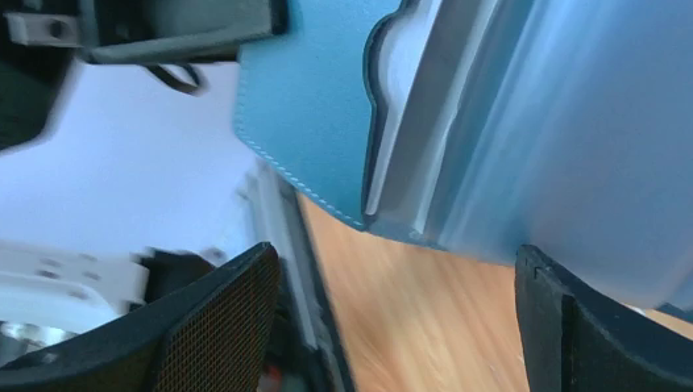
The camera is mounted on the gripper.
farther target (the point at x=225, y=171, the point at x=460, y=238) ... the point at x=225, y=171
distance camera to the point at x=210, y=59 ... 18 cm
the point at x=268, y=96 depth ... 16 cm
depth reading for the point at x=160, y=186 ... 80 cm
